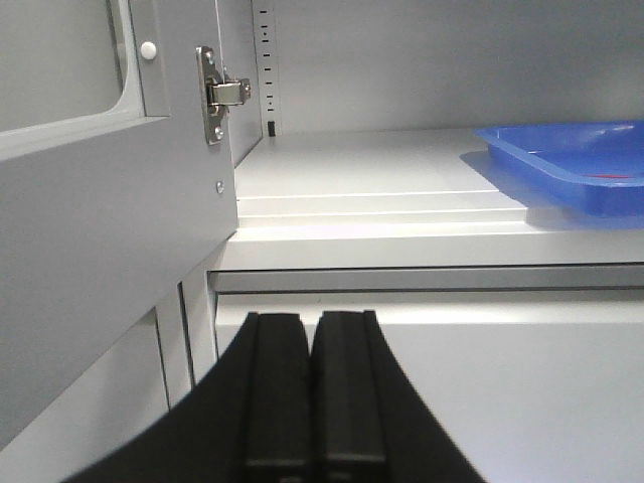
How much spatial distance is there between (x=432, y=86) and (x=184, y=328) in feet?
1.772

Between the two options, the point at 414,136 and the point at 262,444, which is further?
the point at 414,136

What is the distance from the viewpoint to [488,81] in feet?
2.413

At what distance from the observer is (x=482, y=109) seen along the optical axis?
0.748 m

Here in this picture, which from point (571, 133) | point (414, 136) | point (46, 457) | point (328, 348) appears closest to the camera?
point (328, 348)

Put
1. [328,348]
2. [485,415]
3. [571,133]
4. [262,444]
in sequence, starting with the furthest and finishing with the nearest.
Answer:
[571,133]
[485,415]
[328,348]
[262,444]

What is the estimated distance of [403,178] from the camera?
0.481 m

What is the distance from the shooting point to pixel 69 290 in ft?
0.597

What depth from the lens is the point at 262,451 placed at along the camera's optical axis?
2.83 inches

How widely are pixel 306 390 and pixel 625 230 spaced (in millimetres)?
335

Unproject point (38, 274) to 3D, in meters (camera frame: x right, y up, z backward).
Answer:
(-0.091, -0.018, -0.166)

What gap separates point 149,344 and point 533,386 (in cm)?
28.9

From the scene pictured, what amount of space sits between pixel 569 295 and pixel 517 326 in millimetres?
44

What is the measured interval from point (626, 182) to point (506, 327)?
12.7cm

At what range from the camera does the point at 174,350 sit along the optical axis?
373mm

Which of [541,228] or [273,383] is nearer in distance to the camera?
[273,383]

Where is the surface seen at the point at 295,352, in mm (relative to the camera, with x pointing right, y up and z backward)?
(-3, -27, -101)

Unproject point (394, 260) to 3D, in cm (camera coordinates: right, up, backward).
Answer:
(6.0, -2.9, -35.9)

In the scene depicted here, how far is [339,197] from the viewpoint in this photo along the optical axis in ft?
1.402

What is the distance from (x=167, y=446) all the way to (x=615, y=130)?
23.42 inches

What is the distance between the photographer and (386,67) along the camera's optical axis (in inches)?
28.99

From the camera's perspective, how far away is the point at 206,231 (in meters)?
0.312

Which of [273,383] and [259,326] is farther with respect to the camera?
[259,326]
